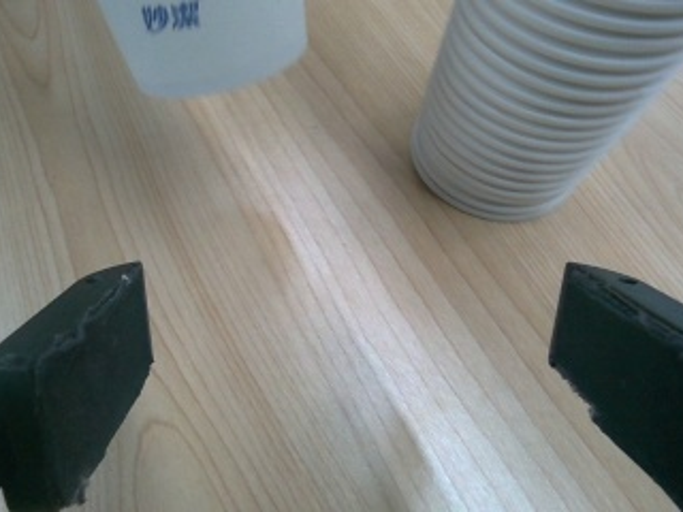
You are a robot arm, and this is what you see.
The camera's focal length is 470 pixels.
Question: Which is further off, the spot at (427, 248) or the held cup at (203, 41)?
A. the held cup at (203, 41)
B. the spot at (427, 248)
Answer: B. the spot at (427, 248)

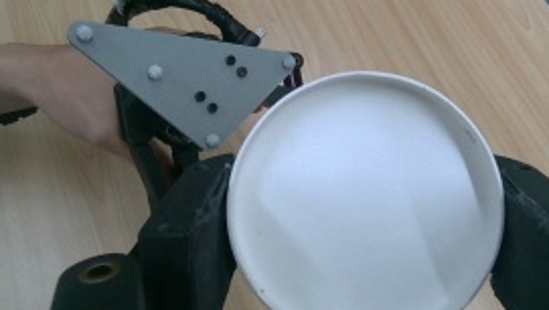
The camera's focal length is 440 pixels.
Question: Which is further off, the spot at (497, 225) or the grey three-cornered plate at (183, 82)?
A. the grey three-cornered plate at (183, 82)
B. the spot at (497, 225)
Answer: A. the grey three-cornered plate at (183, 82)

